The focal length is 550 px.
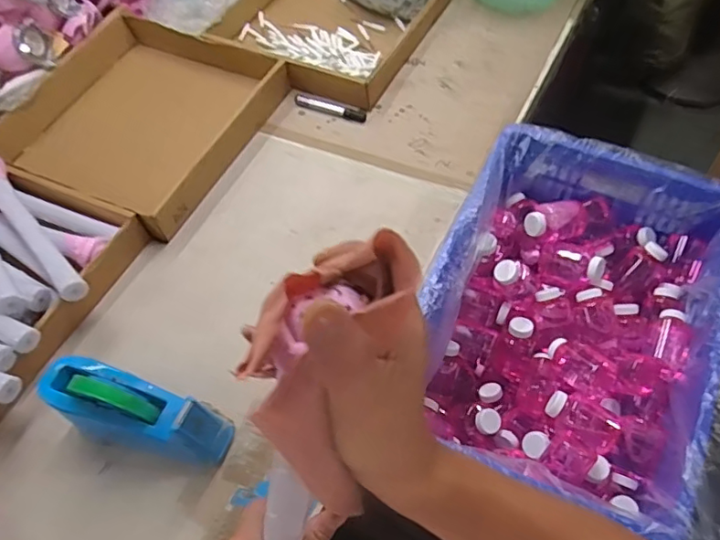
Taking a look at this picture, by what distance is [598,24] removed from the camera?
2.009 metres

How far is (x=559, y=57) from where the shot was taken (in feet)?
3.636

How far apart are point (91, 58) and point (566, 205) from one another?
926 mm

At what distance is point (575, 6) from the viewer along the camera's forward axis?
1183mm

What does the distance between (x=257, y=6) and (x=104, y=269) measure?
0.678 metres

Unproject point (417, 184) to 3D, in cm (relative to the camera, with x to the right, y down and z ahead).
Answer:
(9.9, -13.1, 90.3)

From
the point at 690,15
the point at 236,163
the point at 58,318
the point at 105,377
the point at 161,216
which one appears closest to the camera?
the point at 105,377

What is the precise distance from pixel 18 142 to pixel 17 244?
0.312m

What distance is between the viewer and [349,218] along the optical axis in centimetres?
83.9

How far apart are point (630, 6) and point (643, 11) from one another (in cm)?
5.4

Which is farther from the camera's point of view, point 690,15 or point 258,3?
point 690,15

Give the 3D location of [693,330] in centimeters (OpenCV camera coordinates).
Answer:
(44.5, 8.1, 68.0)

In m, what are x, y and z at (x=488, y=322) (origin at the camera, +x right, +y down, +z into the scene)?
(0.189, 0.079, 0.770)

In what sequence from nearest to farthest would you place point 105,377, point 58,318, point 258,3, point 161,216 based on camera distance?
point 105,377
point 58,318
point 161,216
point 258,3

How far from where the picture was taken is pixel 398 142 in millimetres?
979

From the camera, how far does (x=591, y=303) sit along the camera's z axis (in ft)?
2.333

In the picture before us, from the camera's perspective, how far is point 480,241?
0.732m

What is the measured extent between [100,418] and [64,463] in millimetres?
116

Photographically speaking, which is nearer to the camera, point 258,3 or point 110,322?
point 110,322

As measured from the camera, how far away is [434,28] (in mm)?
1173

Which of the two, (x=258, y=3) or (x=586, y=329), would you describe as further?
(x=258, y=3)

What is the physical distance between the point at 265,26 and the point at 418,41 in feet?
1.017

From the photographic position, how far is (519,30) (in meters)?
1.131
